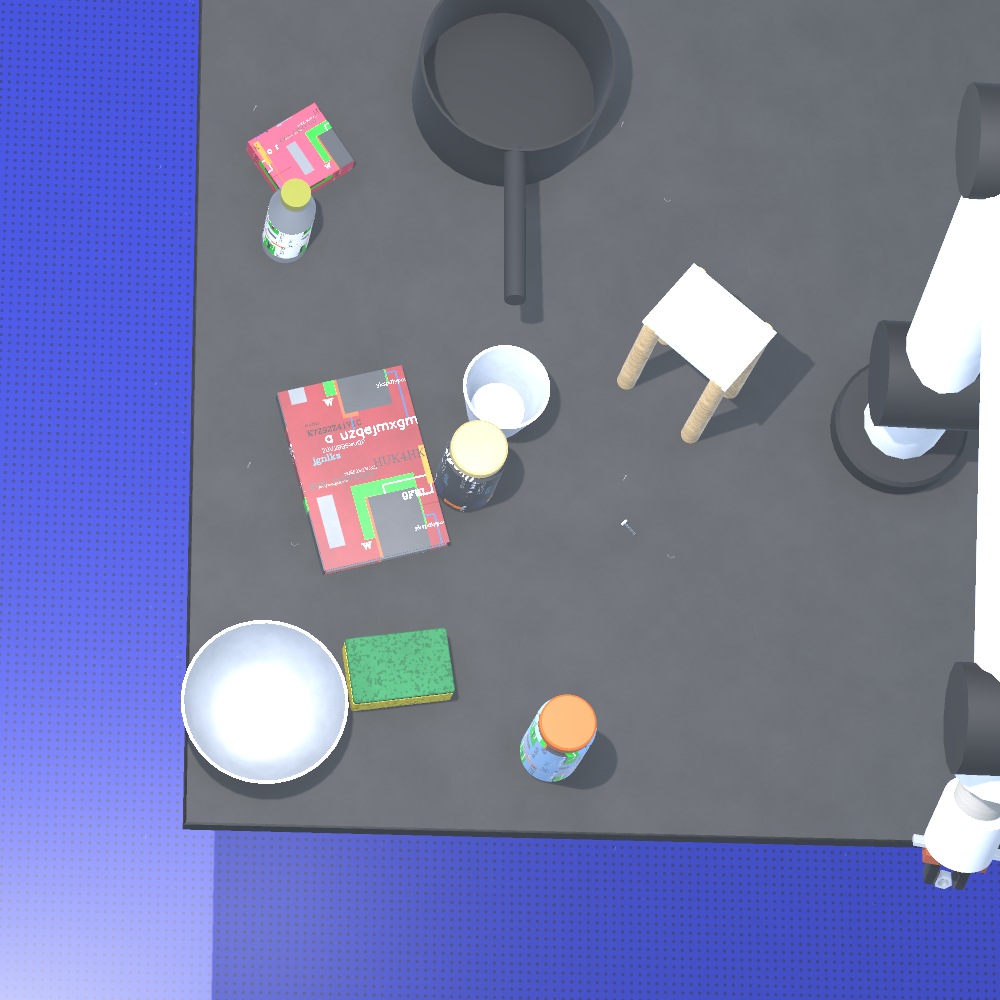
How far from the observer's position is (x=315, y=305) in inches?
179.75

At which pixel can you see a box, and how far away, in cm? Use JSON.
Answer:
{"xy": [300, 151], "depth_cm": 457.9}

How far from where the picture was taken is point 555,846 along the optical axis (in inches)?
211.16

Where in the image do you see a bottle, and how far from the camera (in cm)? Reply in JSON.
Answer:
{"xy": [289, 222], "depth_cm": 446.6}

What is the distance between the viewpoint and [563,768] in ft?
14.428

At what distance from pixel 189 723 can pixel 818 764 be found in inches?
25.08

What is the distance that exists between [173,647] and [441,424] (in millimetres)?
924

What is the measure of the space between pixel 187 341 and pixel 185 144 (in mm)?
256

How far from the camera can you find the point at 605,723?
4.484 meters

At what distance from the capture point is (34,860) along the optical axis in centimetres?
528.2

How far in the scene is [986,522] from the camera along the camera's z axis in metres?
4.081

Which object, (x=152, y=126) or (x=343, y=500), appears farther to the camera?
(x=152, y=126)

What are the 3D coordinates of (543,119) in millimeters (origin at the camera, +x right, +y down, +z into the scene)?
(45, -395, 4647)

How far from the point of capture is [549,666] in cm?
449.3

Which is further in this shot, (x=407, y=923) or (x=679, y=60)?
(x=407, y=923)

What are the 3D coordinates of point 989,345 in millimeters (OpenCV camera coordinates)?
(445, -140, 4065)

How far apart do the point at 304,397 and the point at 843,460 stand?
555mm

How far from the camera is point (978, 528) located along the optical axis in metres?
4.096

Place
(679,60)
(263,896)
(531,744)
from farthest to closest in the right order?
(263,896) > (679,60) > (531,744)
